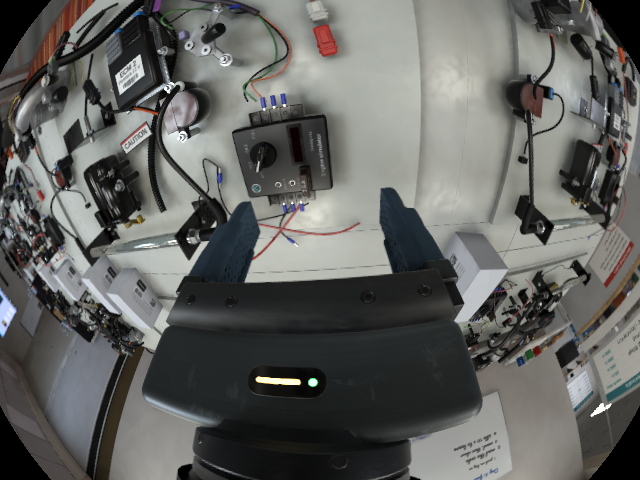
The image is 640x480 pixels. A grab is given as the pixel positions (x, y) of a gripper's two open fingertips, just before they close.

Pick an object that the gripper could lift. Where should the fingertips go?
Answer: [[80, 118], [88, 147]]

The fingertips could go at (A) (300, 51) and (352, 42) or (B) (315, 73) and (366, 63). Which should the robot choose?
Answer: A

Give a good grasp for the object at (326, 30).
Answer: [[308, 47], [341, 38]]

